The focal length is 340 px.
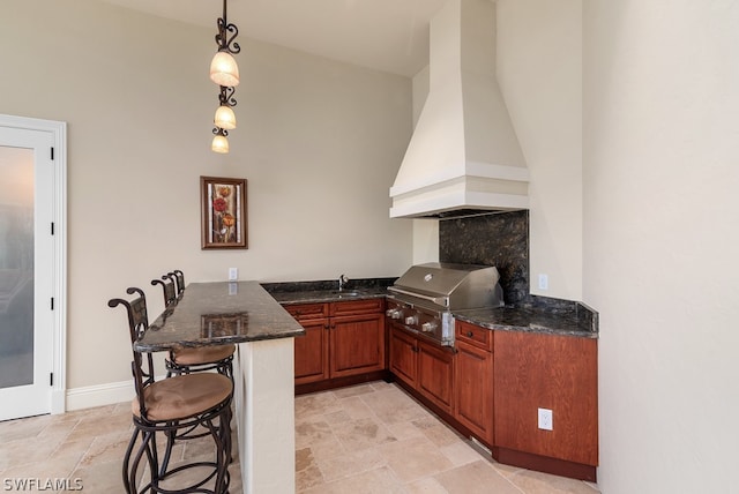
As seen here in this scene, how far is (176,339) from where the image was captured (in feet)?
4.17

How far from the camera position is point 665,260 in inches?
47.9

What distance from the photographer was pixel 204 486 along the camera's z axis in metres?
1.86

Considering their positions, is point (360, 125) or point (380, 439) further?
point (360, 125)

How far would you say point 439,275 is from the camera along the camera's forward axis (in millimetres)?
2920

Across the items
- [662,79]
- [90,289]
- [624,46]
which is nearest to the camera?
[662,79]

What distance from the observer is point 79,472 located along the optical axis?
6.49 feet

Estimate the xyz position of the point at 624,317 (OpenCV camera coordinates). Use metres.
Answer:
(1.18, 0.33, 1.56)

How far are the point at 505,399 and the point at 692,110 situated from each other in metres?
1.70

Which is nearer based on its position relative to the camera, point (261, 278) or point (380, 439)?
point (380, 439)

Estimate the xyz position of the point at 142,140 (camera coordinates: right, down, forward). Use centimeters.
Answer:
(-202, -95, 299)

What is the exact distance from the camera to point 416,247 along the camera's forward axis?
13.5ft

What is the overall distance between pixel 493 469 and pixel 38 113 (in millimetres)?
4217

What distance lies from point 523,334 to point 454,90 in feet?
6.42

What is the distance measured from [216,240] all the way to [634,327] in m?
3.18

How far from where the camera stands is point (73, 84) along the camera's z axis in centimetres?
278

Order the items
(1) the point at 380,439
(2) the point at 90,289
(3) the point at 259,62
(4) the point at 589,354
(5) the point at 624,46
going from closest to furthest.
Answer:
(5) the point at 624,46 → (4) the point at 589,354 → (1) the point at 380,439 → (2) the point at 90,289 → (3) the point at 259,62

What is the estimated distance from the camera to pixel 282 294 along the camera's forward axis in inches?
131

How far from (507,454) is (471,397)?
0.36 metres

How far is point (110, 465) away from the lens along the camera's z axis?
2.04 meters

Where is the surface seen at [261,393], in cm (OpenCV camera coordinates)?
(-44, 60, 138)

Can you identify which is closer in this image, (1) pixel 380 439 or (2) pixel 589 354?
(2) pixel 589 354

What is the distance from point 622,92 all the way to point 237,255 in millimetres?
3150
